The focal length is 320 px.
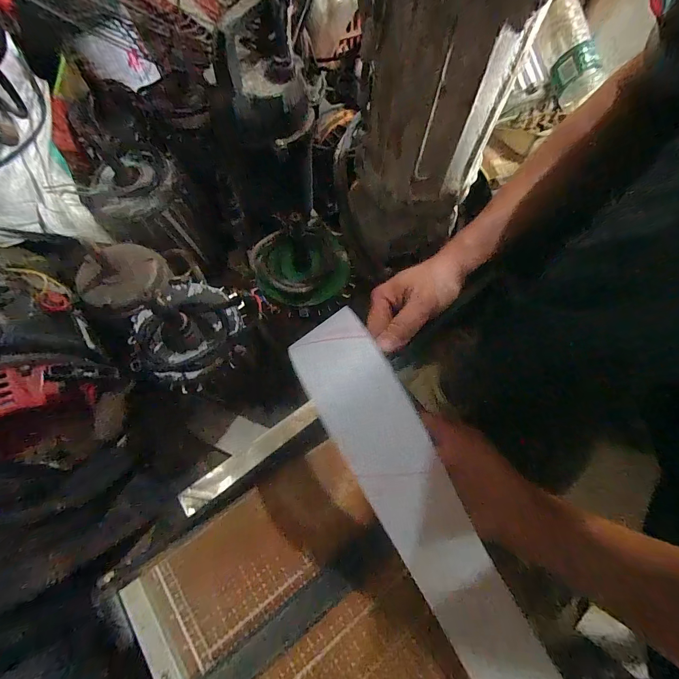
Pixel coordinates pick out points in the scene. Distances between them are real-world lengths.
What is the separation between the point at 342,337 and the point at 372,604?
0.238 m

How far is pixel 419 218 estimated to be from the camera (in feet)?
1.591

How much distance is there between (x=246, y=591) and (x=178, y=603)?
58 millimetres

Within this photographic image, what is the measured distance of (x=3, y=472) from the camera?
401 mm

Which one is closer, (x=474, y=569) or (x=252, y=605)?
(x=474, y=569)

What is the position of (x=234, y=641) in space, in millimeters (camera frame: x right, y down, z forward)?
(-88, 252, 271)

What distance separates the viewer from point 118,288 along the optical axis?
443mm

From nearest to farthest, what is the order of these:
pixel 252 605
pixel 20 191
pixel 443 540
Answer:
pixel 443 540, pixel 252 605, pixel 20 191

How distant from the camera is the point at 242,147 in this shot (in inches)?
20.98

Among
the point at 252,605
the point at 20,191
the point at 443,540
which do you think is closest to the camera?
the point at 443,540

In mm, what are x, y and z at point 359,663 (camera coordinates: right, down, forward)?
(17, 268, 269)

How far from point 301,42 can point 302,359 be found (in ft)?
2.390

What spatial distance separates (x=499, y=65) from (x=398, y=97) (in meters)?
0.101

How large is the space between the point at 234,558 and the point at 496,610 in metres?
0.222

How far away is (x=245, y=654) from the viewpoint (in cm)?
26.8

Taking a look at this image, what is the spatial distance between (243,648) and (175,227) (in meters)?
0.528

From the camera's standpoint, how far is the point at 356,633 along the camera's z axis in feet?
0.907

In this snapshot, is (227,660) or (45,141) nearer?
(227,660)

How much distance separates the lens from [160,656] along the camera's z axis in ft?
0.858

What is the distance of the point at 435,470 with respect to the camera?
23.8cm

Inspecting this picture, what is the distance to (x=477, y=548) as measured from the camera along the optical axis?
0.831ft

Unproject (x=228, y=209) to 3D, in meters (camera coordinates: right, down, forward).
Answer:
(-0.198, -0.232, 0.578)

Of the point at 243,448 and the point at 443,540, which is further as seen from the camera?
the point at 243,448
